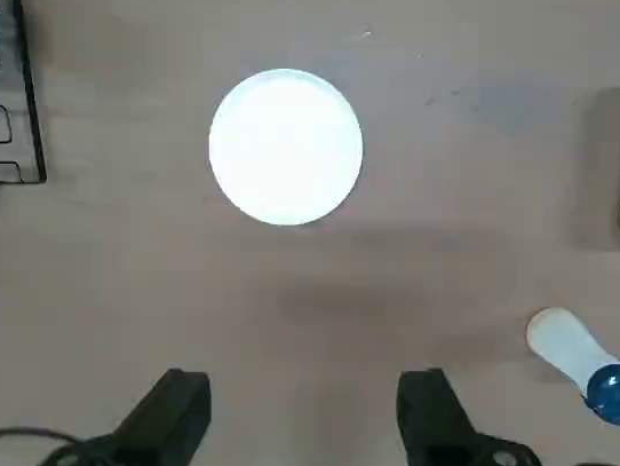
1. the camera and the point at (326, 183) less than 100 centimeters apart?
yep
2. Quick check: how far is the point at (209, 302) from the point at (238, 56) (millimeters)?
315 millimeters
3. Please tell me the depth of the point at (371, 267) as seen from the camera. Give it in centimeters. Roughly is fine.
58 centimeters
